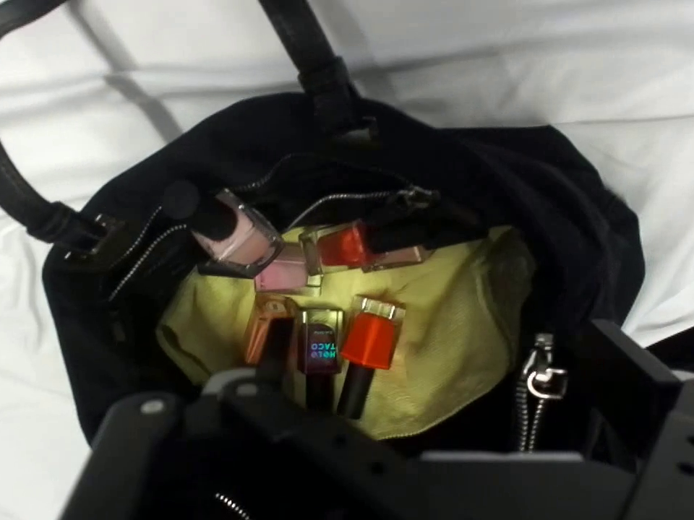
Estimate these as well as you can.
> Range to the spot at pixel (416,295)?
about 0.353 m
> Could you tell me how far apart the spot at pixel (105,359) and the spot at pixel (145,260) really are?
about 0.054 m
> Need the farther of the spot at pixel (658,448) and the spot at pixel (512,238) from the camera.
the spot at pixel (512,238)
> does the spot at pixel (145,260) sit closer to the lens than the spot at pixel (220,417) does
Answer yes or no.
no
> Tell me if the spot at pixel (236,342) is farther away than the spot at pixel (105,359). Answer yes or no.
yes
